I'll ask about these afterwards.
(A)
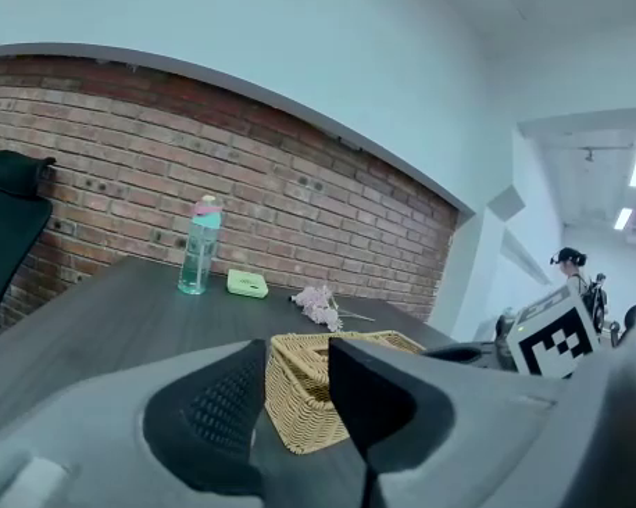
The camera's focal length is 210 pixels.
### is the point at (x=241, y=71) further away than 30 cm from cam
yes

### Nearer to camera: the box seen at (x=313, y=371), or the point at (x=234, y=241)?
the box seen at (x=313, y=371)

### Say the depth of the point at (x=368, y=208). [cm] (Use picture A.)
around 96.6 cm

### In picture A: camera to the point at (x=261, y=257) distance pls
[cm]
around 80.0 cm

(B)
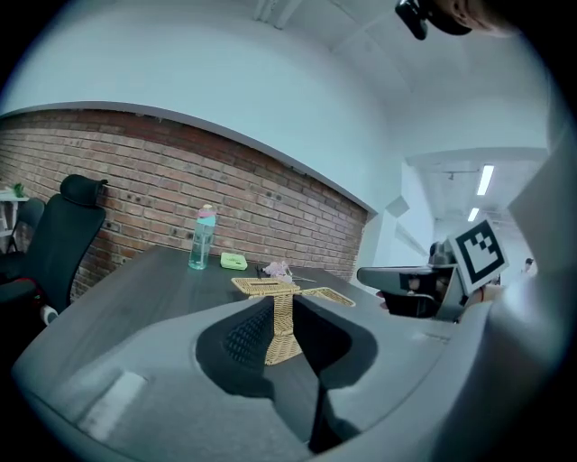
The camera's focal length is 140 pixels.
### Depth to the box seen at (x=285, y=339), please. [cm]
around 19.9 cm

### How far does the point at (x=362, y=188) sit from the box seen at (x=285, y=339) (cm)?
around 123.5 cm

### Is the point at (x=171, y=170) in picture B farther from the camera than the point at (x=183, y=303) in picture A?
yes

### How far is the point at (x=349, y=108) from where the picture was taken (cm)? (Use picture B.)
around 94.3 cm

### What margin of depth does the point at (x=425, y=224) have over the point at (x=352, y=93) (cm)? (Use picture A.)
around 48.4 cm

